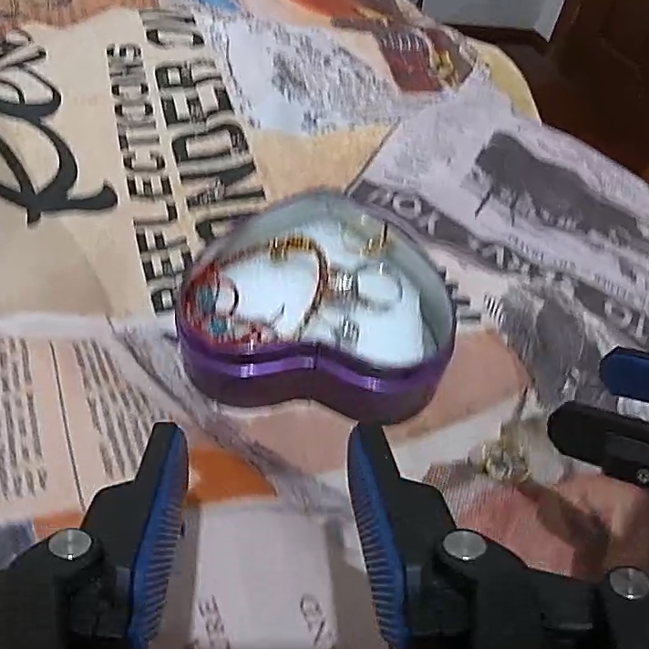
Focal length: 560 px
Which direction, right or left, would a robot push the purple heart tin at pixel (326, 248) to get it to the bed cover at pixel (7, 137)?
left
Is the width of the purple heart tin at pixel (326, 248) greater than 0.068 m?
yes
